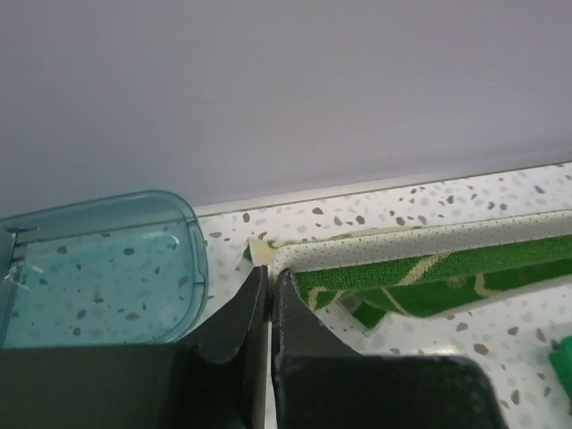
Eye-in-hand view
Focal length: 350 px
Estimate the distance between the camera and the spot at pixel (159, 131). 48.2 centimetres.
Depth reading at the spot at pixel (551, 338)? 51.7 centimetres.
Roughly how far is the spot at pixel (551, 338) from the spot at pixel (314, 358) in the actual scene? 64.2 centimetres.
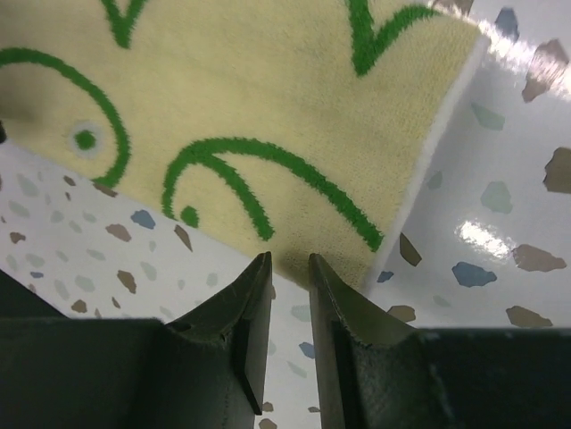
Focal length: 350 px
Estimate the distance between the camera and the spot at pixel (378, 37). 12.9 centimetres.
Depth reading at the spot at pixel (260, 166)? 15.9 centimetres.
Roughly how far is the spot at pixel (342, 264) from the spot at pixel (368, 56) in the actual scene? 8.6 centimetres.
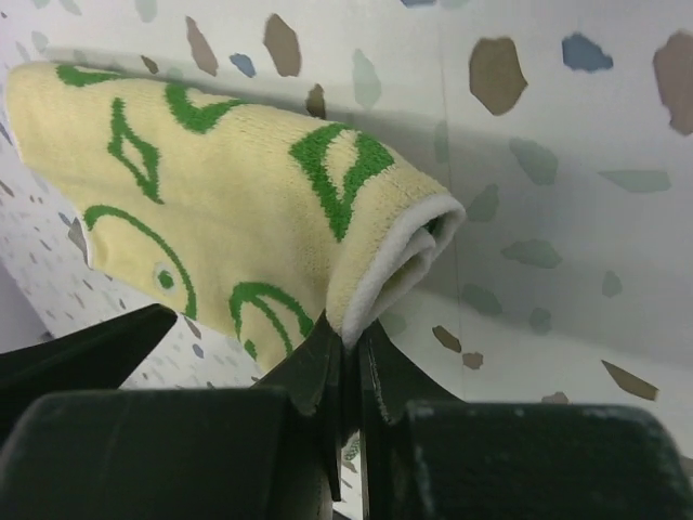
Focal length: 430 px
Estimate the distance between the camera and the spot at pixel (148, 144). 16.3 centimetres.
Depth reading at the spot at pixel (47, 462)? 3.0 centimetres.
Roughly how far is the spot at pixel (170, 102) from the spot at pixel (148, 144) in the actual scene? 2.0 centimetres.
